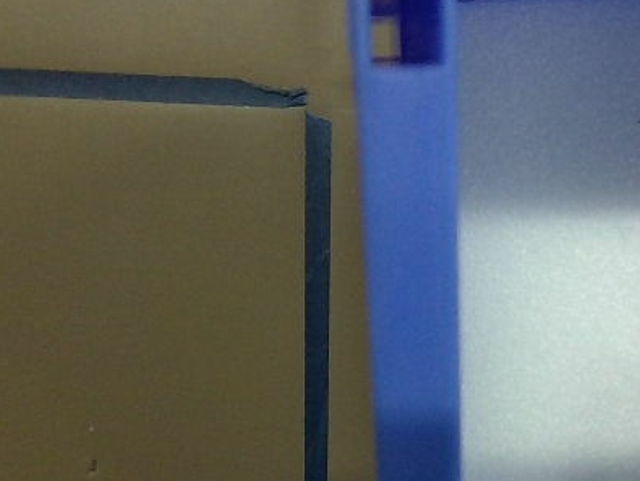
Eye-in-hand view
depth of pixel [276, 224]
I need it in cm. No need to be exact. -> Maybe 30 centimeters.
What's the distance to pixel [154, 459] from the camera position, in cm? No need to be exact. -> Maybe 33 centimeters.
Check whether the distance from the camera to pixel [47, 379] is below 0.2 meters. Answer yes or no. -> No.
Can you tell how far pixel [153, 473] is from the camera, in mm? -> That's 327 millimeters.
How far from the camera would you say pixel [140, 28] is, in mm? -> Depth: 288 millimeters.
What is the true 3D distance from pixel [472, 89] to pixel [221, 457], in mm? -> About 185 millimeters.
